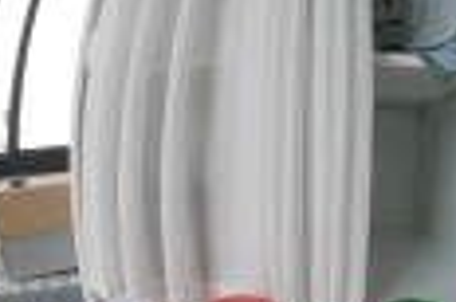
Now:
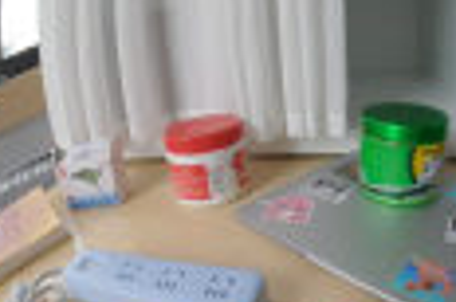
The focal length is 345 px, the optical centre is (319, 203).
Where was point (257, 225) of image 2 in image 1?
out of view
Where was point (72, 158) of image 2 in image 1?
out of view
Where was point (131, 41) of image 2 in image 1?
[174, 214]
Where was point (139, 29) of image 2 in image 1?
[182, 204]
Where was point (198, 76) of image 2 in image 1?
[233, 255]
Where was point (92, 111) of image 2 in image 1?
[129, 267]
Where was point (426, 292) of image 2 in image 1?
out of view
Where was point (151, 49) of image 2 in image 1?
[191, 222]
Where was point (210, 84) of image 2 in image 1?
[244, 265]
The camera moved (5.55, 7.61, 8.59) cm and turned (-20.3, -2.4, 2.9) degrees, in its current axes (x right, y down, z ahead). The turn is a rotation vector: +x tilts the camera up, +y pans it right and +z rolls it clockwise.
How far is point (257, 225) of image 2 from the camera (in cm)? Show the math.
In image 1: out of view, so can't triangulate
Estimated depth ≈ 32.9 cm
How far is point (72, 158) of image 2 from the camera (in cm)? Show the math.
In image 1: out of view, so can't triangulate
Estimated depth ≈ 37.0 cm
